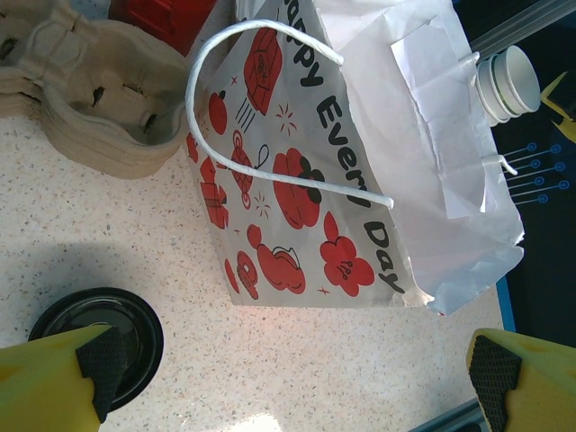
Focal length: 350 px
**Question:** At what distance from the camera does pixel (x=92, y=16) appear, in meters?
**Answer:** 0.366 meters.

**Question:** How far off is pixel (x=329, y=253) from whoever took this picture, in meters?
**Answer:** 0.229 meters.

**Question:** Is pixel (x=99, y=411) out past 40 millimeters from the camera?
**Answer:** Yep.

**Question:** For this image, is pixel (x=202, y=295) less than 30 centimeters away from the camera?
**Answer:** Nope.

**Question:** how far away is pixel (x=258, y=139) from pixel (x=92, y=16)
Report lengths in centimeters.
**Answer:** 26.2 centimeters.

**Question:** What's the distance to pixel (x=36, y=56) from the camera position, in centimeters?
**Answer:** 24.5 centimeters.

